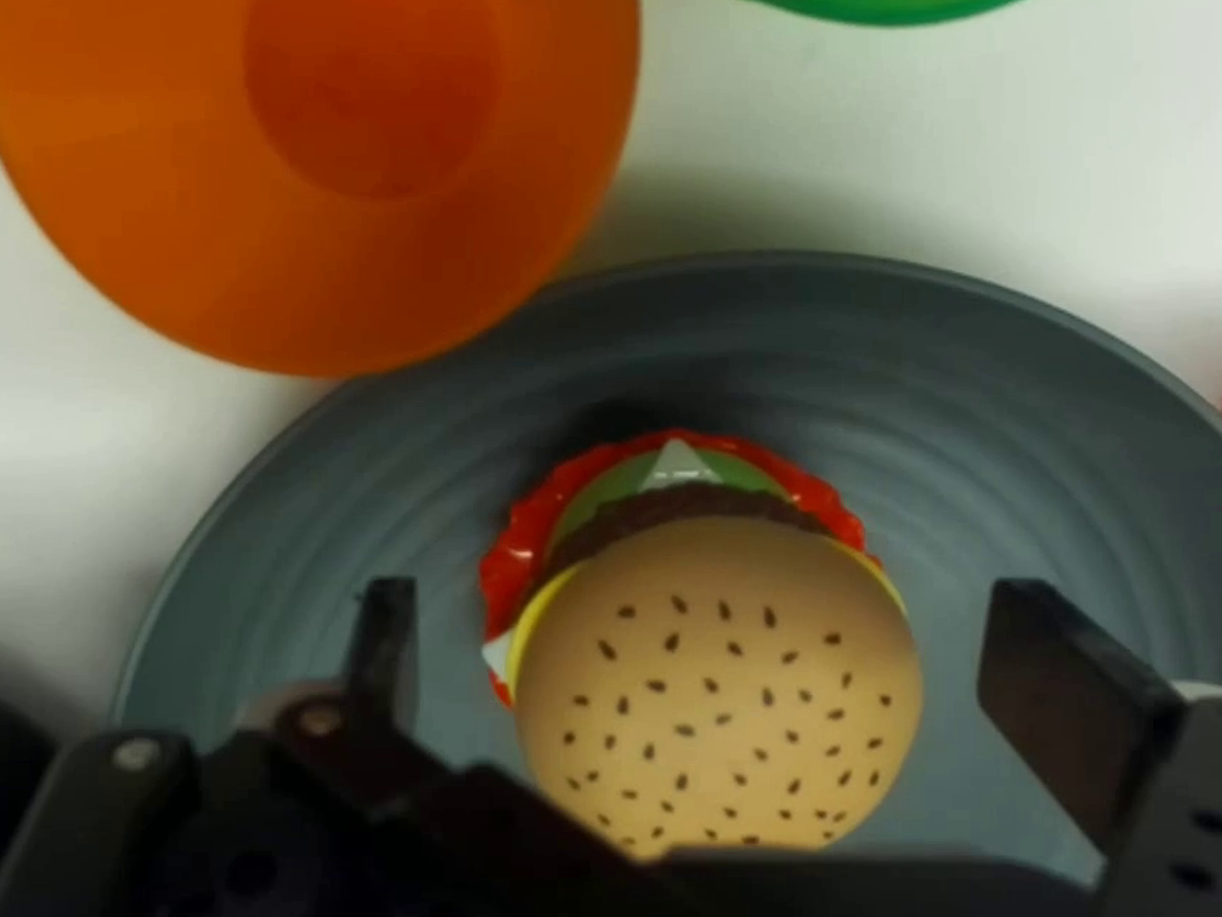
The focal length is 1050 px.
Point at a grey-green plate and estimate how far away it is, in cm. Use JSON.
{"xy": [1060, 434], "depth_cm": 20.3}
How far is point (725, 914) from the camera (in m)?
0.083
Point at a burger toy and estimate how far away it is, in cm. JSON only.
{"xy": [718, 692], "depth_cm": 16.1}
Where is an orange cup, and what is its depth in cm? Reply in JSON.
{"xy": [145, 221], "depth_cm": 14.6}
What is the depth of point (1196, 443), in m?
0.186
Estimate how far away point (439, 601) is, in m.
0.229
